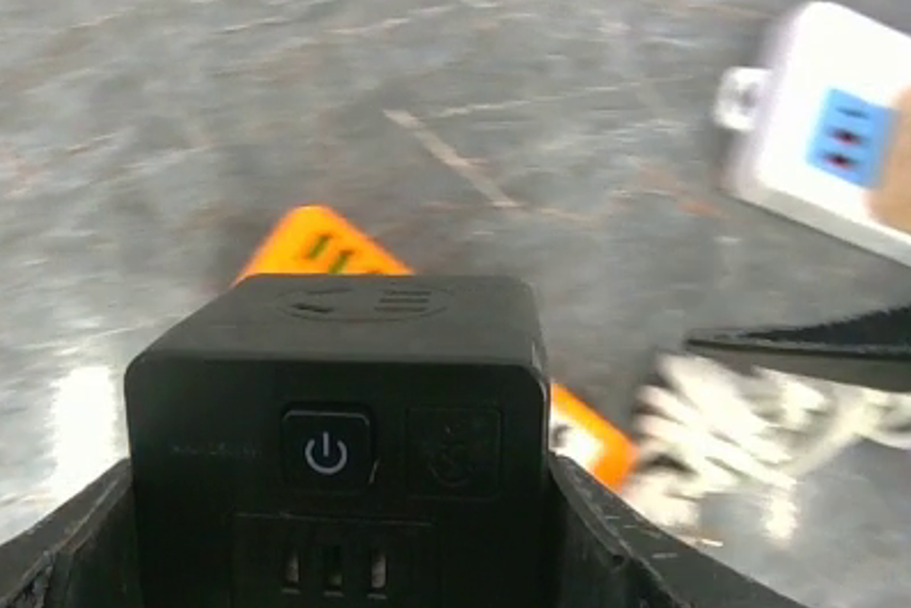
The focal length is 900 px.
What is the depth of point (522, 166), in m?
0.364
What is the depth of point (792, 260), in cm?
38.4
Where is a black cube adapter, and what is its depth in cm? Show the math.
Position in the image: (338, 432)
Opposite edges: (137, 503), (541, 507)
Size in pixels = √((541 - 137)² + (507 - 503)²) = 404 px
Real size ≈ 5.7 cm
Distance = focal length × real size / size in pixels = 900 × 5.7 / 404 = 12.7 cm
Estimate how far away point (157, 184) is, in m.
0.341
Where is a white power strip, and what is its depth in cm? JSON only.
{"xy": [829, 56], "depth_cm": 35.3}
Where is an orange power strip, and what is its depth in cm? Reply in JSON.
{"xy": [313, 239], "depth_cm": 32.0}
